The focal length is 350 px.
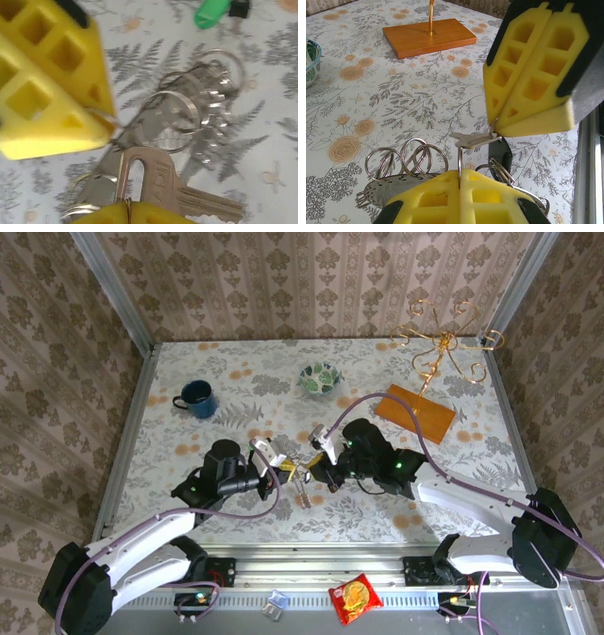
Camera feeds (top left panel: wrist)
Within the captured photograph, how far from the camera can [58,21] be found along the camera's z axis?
0.107 m

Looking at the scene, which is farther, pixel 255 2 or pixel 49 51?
pixel 255 2

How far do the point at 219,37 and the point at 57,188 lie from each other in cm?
18.6

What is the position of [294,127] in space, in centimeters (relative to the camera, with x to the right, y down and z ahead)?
(10.5, 1.1, 25.8)

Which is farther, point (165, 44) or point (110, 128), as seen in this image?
point (165, 44)

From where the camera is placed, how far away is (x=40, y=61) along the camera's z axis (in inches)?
4.03

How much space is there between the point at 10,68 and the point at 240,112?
20.4cm

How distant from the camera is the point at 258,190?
0.808 ft

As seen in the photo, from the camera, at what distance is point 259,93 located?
0.897 ft

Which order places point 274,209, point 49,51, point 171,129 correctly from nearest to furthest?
point 49,51, point 274,209, point 171,129

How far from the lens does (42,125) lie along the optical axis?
0.101 m

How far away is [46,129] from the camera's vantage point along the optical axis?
102 millimetres

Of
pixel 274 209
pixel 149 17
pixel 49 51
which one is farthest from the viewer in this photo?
pixel 149 17

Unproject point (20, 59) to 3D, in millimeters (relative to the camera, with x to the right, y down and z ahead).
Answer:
(-38, -16, 98)

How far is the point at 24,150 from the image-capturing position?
0.338 feet

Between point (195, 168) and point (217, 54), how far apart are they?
99 millimetres

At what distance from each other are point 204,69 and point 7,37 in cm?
20.9

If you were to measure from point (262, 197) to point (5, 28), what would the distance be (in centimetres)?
20.5

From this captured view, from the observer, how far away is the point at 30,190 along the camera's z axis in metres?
0.281

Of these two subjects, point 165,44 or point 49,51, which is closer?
point 49,51

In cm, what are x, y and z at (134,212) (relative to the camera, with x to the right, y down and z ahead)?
(-0.4, 2.4, 8.5)

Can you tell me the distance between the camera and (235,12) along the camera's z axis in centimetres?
30.5

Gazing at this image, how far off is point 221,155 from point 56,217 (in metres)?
0.134
